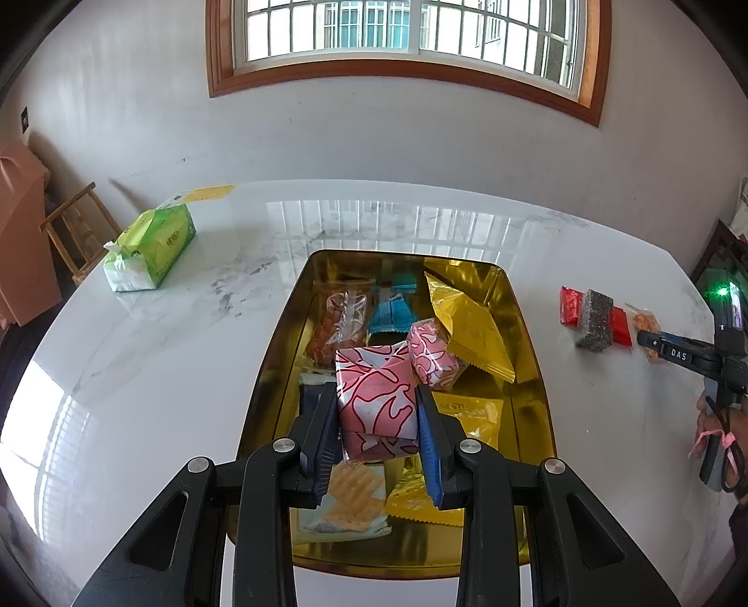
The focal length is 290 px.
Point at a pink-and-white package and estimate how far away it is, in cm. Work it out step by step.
Position in the image: (375, 378)
Opposite edges: (338, 405), (414, 398)
Apparent span = √((414 - 338)² + (405 - 398)²) = 76 px
True span ≈ 2.8 cm
Distance = focal length · true span / apparent span = 290 · 2.8 / 76 = 10.7 cm
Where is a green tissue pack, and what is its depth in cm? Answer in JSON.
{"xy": [144, 253], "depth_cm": 26.4}
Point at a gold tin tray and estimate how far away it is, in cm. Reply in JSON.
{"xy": [419, 551], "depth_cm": 12.9}
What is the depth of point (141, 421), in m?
0.17
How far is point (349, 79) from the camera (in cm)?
73.0
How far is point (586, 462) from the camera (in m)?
0.16
